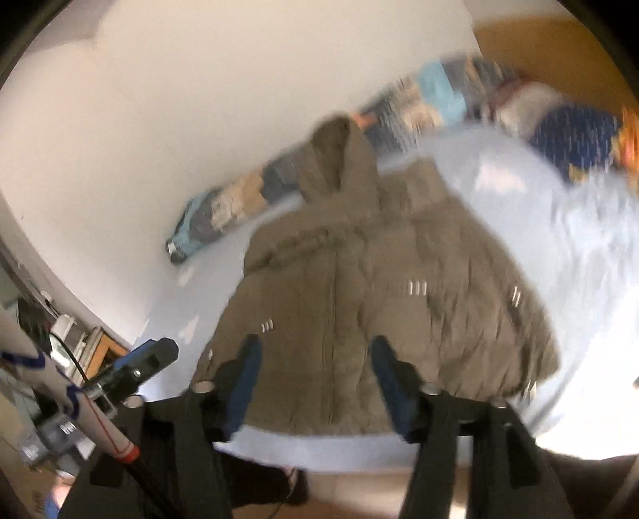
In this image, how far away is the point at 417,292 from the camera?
29.1cm

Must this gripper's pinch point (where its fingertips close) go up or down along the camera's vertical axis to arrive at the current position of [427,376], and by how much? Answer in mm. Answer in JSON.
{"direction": "down", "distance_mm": 69}

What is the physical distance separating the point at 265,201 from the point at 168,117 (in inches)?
37.58

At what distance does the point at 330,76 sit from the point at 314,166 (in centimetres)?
69.8

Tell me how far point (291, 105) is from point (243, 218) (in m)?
0.66

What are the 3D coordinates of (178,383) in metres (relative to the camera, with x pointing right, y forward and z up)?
(-0.336, 0.494, -0.264)

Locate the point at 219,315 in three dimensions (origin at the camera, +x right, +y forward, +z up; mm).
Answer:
(-250, 597, -102)

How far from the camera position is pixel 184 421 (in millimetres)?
59

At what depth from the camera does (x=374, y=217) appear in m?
0.41

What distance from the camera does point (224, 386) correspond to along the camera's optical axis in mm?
79

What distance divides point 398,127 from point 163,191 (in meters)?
1.21

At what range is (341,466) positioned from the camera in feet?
0.81

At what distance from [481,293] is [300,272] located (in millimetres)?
315

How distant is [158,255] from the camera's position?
1.03 m

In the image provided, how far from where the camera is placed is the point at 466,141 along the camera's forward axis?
54.4 centimetres

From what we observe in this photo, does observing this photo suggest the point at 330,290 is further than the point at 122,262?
No

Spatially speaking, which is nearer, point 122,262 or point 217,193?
point 122,262

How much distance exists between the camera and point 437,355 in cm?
23.2

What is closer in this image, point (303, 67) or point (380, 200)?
point (380, 200)

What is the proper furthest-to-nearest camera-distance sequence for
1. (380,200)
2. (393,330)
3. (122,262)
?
(122,262), (380,200), (393,330)

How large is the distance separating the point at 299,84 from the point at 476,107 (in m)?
0.82

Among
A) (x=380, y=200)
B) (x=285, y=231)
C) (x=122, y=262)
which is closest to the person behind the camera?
(x=380, y=200)

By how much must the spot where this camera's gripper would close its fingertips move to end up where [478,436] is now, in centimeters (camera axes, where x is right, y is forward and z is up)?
(5.6, -7.2, -2.0)

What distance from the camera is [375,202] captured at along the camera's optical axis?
1.396 ft

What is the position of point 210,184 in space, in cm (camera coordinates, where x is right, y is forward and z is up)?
(-66.3, 137.8, 58.0)

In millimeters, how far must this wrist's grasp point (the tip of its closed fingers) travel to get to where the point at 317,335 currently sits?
217

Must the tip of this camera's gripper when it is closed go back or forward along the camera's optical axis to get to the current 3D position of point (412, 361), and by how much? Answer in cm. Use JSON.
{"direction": "forward", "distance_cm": 11.5}
